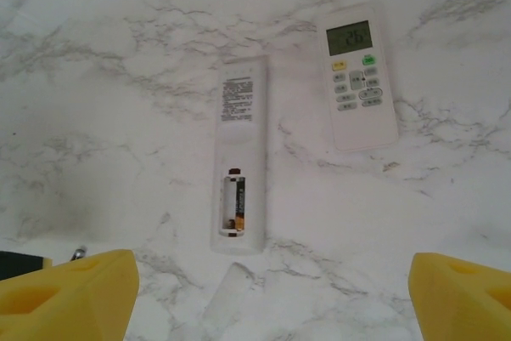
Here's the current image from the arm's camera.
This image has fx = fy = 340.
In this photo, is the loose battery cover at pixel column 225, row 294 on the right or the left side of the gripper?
Left.
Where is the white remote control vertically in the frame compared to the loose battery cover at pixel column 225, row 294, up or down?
Up.
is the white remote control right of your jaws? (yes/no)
No.
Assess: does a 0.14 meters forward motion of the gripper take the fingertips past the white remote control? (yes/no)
No.
